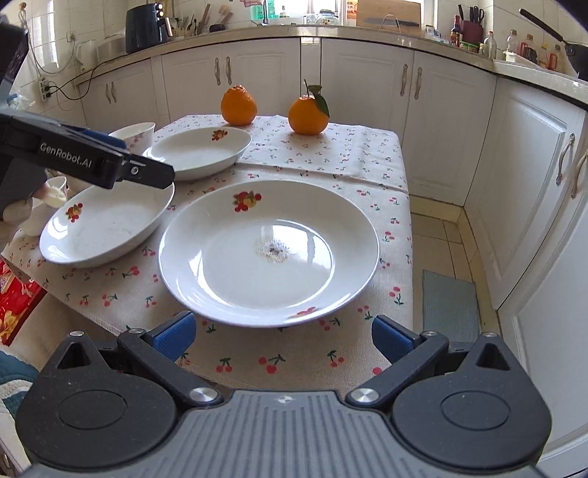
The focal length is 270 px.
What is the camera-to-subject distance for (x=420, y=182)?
1.142m

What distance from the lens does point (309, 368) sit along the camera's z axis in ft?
0.551

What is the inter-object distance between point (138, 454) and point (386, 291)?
212 mm

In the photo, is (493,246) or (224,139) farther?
(493,246)

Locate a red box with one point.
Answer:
(18, 302)

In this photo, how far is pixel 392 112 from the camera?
3.226 feet

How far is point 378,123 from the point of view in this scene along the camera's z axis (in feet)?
3.403

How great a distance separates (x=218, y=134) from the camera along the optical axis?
449 millimetres

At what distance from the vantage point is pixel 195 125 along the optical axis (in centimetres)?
58.6

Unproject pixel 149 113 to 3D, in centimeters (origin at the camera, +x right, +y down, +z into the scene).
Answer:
(-79.2, -80.9, 131.0)

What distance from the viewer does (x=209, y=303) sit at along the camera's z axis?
19.5cm

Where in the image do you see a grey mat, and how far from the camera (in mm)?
(448, 305), 830 mm

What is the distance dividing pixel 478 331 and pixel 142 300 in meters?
0.973

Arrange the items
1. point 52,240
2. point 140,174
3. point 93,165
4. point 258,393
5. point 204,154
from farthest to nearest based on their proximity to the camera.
point 204,154
point 52,240
point 140,174
point 93,165
point 258,393

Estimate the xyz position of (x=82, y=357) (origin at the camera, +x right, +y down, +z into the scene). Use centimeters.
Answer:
(-6.7, 3.5, 6.7)

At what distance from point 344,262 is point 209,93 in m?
1.292

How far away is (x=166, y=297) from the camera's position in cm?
21.3

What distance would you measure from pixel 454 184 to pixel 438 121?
31.5cm

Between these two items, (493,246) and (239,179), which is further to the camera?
(493,246)
